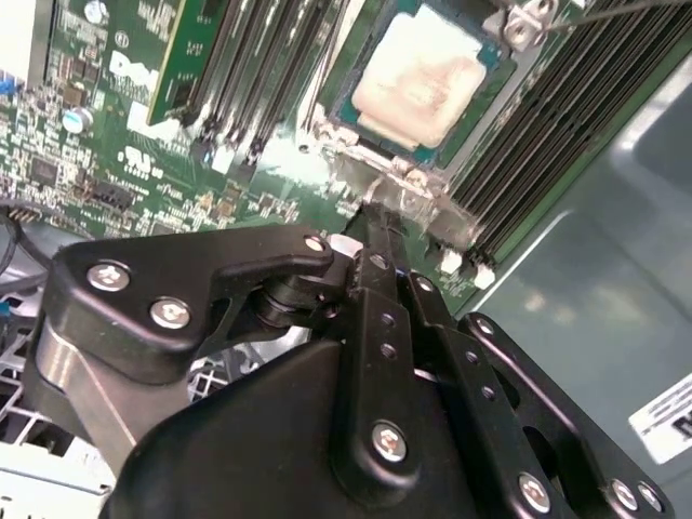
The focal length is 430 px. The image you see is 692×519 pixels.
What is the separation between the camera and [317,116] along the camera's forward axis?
7.07 inches

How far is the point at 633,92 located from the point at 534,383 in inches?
5.67

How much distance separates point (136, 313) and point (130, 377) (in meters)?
0.011

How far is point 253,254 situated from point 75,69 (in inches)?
5.39

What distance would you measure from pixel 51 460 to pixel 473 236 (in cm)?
22.2

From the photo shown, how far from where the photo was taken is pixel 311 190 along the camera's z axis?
0.666ft

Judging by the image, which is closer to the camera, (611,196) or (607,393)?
(607,393)

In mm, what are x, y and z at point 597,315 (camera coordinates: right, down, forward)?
(97, 22, 164)

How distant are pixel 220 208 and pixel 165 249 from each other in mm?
128

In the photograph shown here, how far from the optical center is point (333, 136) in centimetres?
18.3

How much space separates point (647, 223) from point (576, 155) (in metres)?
0.047

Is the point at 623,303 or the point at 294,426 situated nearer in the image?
the point at 294,426

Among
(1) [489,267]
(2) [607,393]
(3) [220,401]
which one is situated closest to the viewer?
(3) [220,401]

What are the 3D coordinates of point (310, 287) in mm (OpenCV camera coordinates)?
(-9, 8, 111)

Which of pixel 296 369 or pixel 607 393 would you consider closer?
pixel 296 369

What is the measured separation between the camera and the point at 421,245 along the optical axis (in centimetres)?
20.8

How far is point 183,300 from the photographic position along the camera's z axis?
0.073m

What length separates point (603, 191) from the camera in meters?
0.185

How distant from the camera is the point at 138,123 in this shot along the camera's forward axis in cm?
18.4

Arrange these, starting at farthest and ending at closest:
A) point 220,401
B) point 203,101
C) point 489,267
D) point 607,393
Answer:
point 489,267 > point 203,101 > point 607,393 > point 220,401

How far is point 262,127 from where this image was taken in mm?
184

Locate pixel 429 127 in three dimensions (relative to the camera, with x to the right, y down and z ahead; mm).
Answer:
(36, -54, 178)

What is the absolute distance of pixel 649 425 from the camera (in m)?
0.131
